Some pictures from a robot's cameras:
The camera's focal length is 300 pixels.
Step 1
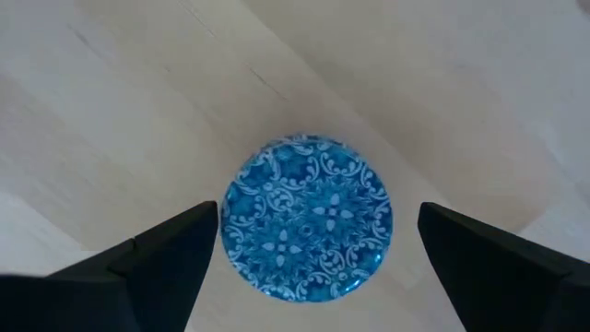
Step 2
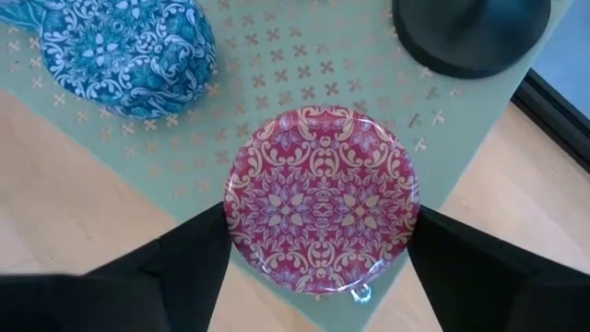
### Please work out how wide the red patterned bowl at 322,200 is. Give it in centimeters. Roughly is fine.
Probably around 6 cm.

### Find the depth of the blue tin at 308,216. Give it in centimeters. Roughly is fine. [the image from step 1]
10 cm.

